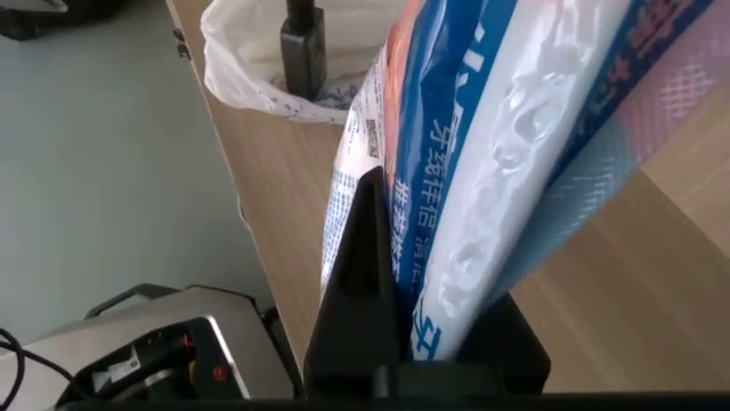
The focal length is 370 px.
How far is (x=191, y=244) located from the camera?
117.1cm

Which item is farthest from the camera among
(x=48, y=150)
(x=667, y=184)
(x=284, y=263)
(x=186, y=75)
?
(x=186, y=75)

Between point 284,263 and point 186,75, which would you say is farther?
point 186,75

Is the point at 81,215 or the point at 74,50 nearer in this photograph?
the point at 81,215

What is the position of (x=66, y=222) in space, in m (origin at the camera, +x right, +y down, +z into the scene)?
(-0.964, 0.058, 1.188)

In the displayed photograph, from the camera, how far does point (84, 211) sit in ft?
3.96

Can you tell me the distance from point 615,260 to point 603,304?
5.9 centimetres

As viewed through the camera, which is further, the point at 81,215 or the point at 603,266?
the point at 81,215

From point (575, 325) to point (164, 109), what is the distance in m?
1.56

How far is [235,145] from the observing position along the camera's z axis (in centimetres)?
46.8

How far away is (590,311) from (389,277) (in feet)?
1.33

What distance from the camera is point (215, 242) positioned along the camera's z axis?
1.18m

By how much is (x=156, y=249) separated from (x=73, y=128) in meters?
0.65

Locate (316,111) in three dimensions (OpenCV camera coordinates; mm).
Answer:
(-58, -110, 441)

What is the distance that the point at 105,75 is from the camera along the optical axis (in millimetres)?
1531

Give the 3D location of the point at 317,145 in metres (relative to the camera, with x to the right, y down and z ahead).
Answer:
(-0.061, -0.074, 0.475)

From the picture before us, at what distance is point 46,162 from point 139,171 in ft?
1.07

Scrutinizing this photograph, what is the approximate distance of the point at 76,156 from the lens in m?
1.31

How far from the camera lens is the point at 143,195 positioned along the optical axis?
1.25 m

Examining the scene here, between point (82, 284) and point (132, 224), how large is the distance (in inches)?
8.68

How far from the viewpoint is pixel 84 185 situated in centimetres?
125.9

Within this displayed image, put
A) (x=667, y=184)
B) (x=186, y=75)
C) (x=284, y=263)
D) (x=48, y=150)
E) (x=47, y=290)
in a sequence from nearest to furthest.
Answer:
1. (x=284, y=263)
2. (x=667, y=184)
3. (x=47, y=290)
4. (x=48, y=150)
5. (x=186, y=75)

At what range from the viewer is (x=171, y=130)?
140.9cm
